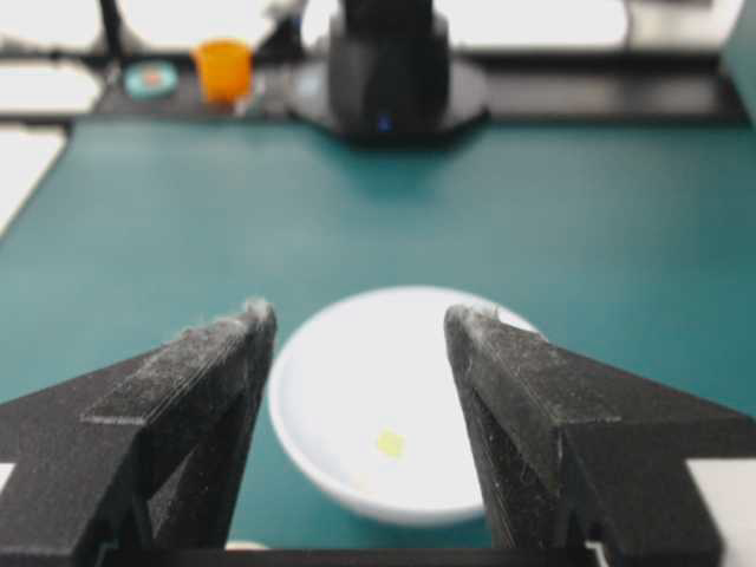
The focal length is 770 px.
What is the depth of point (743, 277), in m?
0.571
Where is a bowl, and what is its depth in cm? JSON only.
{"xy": [356, 474], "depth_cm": 40.9}
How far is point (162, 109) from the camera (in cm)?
79.4
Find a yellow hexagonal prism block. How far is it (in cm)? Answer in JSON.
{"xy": [390, 443], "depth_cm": 42.3}
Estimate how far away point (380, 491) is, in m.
0.403
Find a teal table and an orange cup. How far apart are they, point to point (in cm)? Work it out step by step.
Teal table: at (614, 226), depth ~ 62.4 cm
Orange cup: at (226, 70), depth ~ 78.4 cm
Offset across the image ~ 38.8 cm
Depth offset = 78.4 - 62.4 = 16.0 cm
Total distance = sqrt(offset across the image**2 + depth offset**2) = sqrt(38.8**2 + 16.0**2) = 42.0 cm
